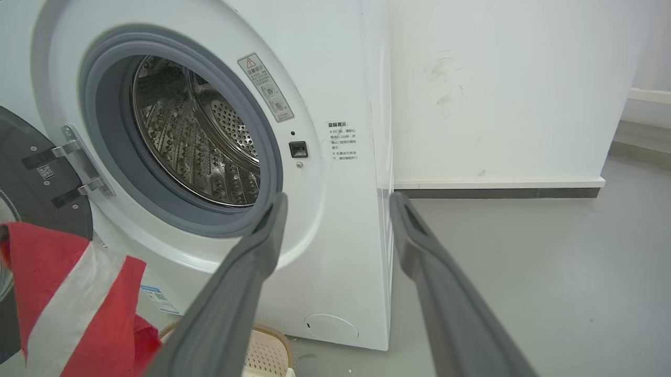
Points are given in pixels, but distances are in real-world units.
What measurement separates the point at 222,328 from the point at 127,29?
40.5 centimetres

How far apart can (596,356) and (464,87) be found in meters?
0.725

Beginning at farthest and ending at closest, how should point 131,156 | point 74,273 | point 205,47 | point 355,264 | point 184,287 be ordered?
1. point 184,287
2. point 131,156
3. point 355,264
4. point 205,47
5. point 74,273

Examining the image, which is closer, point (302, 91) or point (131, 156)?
point (302, 91)

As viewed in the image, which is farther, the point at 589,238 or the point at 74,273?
the point at 589,238

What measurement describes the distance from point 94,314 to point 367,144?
32.0 cm

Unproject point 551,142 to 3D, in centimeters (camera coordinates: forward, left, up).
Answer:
(79.5, -69.0, 13.5)

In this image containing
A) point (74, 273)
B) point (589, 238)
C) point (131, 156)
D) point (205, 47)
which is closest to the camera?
point (74, 273)

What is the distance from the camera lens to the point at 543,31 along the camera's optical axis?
658 mm

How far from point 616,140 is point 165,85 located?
1677 millimetres

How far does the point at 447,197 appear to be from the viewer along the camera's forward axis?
995mm

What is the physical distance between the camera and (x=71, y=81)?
1.216 ft

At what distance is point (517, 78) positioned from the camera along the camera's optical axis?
0.732m

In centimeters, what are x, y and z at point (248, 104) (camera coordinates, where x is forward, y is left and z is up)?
(32.2, 10.6, 10.1)

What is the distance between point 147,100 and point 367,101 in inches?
20.08

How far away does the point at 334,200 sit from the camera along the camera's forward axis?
34.7 centimetres

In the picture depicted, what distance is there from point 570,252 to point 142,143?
3.623ft

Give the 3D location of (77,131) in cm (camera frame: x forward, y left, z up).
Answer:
(42.4, 43.6, 9.1)

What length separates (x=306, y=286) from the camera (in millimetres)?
467

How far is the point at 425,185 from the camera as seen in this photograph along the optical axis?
38.57 inches

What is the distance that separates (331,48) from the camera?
25.0cm

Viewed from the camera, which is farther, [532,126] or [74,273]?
[532,126]

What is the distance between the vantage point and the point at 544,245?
738 mm
